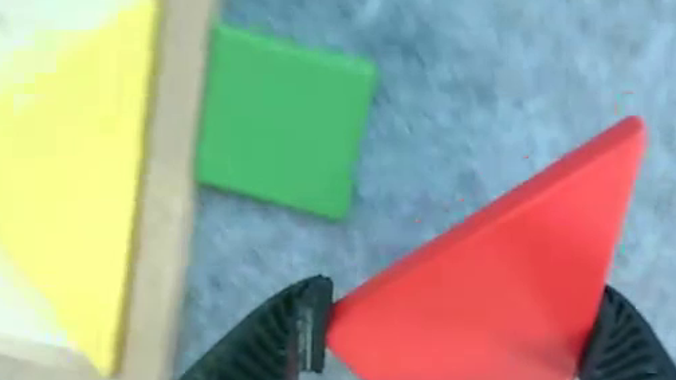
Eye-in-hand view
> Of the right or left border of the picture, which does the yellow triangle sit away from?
Right
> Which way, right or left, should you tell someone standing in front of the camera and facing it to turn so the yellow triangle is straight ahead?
Right
